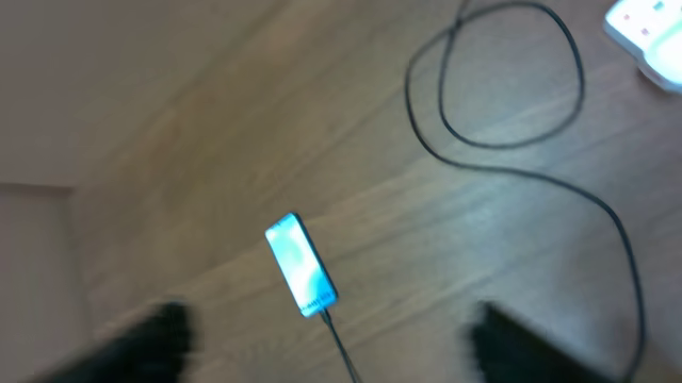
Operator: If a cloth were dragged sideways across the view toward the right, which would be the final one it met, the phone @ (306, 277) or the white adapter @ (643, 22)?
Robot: the white adapter
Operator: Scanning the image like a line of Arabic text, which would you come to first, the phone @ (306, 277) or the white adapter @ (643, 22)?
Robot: the white adapter
